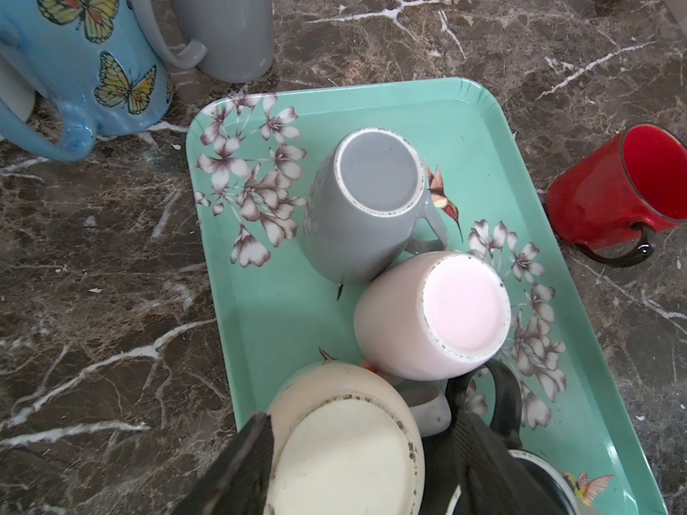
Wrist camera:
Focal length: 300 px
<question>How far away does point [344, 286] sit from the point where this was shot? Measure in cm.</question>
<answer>Close to 24.8 cm.</answer>
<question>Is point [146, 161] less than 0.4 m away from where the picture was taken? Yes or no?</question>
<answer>yes</answer>
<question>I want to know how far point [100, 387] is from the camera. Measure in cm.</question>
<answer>I'd say 21.1 cm.</answer>
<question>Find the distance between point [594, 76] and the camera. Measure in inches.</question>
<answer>Roughly 14.8 in.</answer>
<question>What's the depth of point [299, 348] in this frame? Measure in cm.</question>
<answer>I'd say 23.1 cm.</answer>
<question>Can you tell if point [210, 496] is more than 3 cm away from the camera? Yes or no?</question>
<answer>yes</answer>
